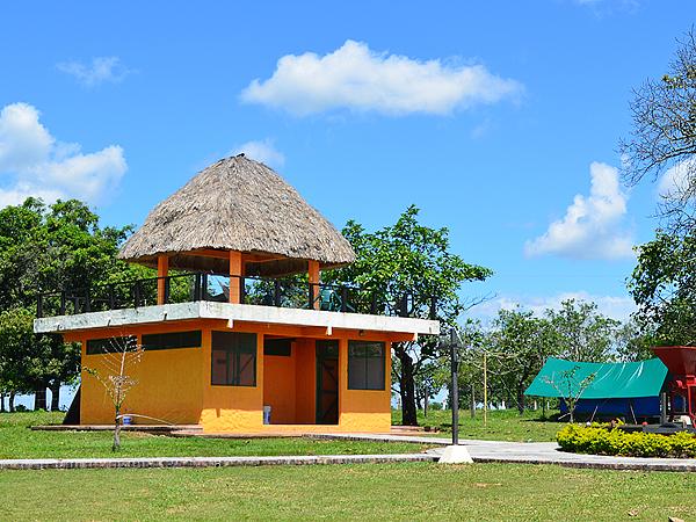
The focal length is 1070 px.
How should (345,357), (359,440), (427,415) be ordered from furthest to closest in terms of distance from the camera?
(427,415), (345,357), (359,440)

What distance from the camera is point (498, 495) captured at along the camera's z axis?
13352 millimetres

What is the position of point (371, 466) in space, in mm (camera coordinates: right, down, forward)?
(385, 3336, 17266)

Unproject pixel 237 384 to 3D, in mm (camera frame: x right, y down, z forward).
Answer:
(-2877, 3208, 27672)

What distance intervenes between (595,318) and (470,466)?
43490 millimetres

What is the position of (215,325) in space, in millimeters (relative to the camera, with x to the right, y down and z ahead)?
(-3346, 1622, 26844)

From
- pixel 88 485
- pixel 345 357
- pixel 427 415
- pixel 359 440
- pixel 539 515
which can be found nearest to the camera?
pixel 539 515

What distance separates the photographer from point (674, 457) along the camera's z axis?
18594 millimetres

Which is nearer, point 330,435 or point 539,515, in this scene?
point 539,515

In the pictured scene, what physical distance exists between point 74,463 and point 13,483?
7.20 feet

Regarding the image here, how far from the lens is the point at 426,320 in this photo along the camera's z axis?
102 feet

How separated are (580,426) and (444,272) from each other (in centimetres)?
1310

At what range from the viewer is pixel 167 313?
26.8 metres

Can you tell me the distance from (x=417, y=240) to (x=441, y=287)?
1.71 metres

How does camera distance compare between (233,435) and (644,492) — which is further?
(233,435)

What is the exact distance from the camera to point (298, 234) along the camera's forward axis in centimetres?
2934

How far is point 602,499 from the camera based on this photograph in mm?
12883

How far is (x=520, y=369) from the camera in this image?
53719mm

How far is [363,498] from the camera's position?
13.1 meters

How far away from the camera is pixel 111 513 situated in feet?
38.1

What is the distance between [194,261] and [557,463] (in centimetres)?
1753

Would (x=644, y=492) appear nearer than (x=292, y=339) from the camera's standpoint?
Yes

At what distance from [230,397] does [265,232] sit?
14.5 feet
